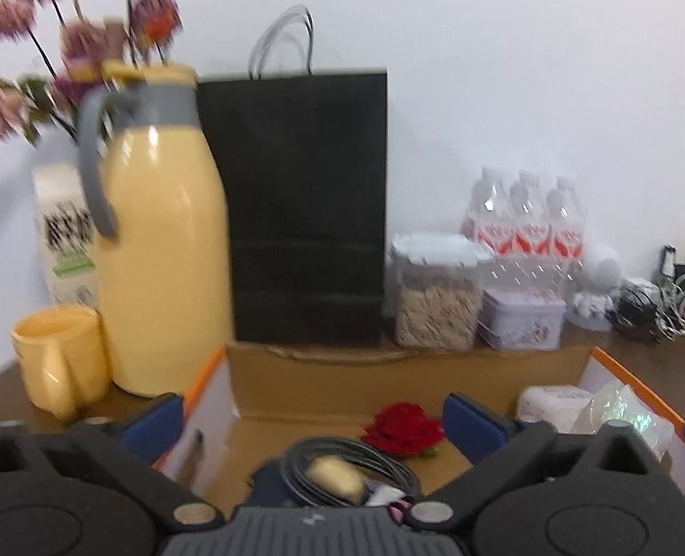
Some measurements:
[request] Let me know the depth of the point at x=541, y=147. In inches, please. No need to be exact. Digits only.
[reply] 21
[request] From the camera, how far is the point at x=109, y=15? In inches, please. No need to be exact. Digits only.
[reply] 18
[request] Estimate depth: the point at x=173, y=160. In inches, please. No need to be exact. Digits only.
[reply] 13
